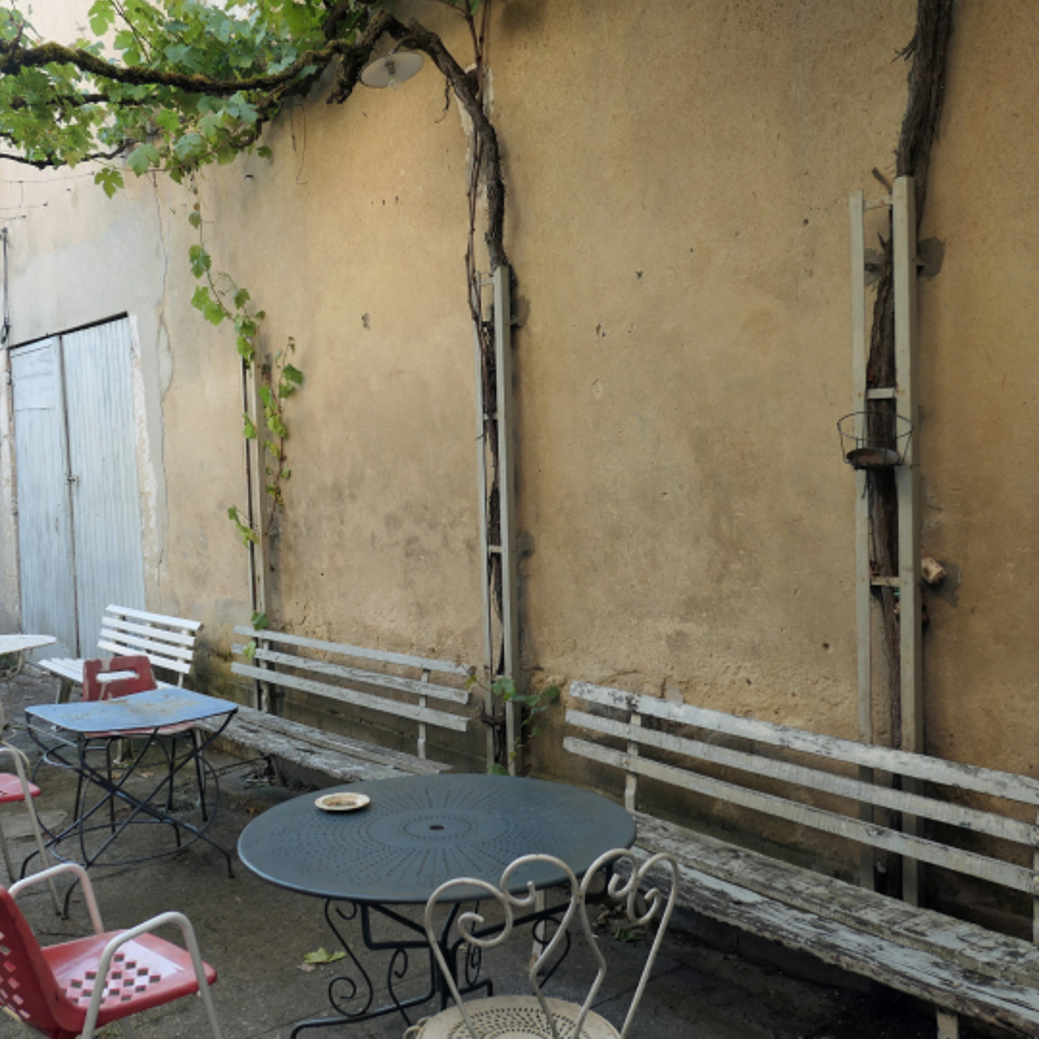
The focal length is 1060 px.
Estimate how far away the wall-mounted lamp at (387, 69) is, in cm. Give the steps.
Edges: (361, 82), (422, 57)
Actual size ≈ 27.9 cm
Size in pixels = √((422 - 361)² + (82 - 57)²) = 66 px
Distance from the camera = focal length × actual size / size in pixels = 1060 × 27.9 / 66 = 448.1 cm
